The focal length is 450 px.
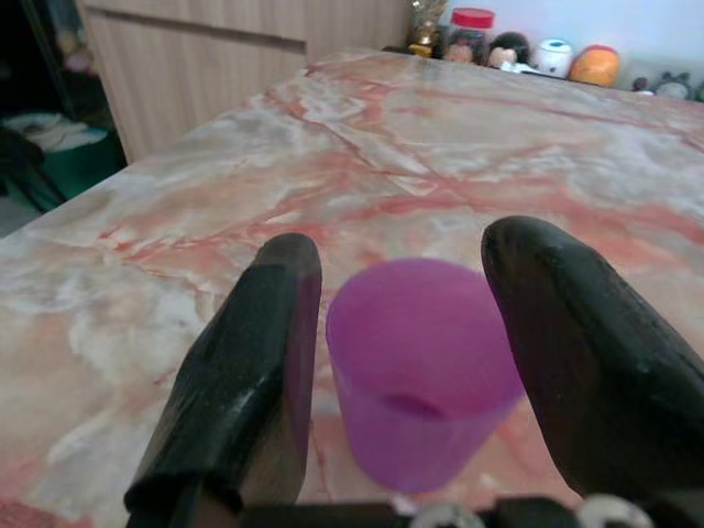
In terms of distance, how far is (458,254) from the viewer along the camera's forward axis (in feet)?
1.047

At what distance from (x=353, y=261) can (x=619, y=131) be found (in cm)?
40.6

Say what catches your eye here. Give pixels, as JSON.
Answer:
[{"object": "cup", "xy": [424, 363]}]

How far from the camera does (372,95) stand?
57.7 cm

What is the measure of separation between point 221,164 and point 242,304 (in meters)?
0.379

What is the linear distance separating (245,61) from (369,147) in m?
0.545

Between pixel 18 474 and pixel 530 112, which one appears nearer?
pixel 18 474

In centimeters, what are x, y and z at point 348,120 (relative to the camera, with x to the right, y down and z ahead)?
(-0.1, -15.9, 51.0)

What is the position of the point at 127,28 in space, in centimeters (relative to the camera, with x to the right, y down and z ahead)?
(-47.1, -49.2, 94.1)

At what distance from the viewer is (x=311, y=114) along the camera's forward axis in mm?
518

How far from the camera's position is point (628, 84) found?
1.116 m

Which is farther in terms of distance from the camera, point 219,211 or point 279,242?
point 219,211

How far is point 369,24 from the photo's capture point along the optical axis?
0.959 meters

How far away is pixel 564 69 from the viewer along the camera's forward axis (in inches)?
42.72

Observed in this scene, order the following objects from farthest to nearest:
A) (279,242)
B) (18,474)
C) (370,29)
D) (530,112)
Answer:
(370,29)
(530,112)
(18,474)
(279,242)

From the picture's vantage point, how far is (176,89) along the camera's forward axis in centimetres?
98.9

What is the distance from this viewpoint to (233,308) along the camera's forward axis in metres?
0.066

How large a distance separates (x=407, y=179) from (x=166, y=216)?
0.682 feet
